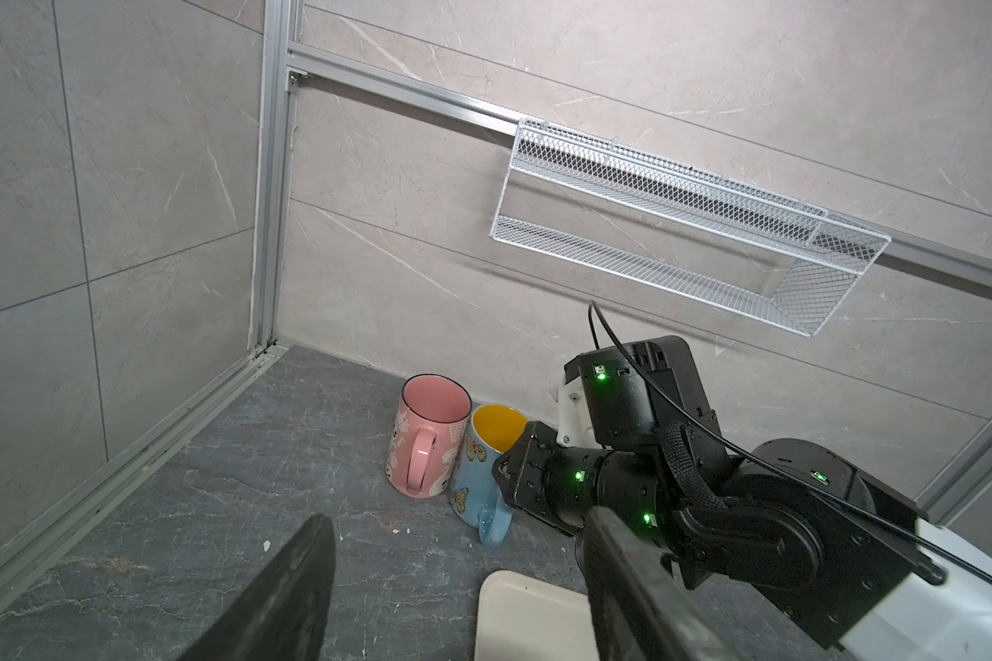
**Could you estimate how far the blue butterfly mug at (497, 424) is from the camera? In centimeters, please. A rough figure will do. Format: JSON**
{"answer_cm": 49}

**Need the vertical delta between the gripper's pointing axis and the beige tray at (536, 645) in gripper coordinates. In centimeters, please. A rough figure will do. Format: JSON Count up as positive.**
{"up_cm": -34}

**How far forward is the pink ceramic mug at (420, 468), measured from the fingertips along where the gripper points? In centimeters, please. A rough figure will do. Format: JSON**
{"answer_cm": 23}

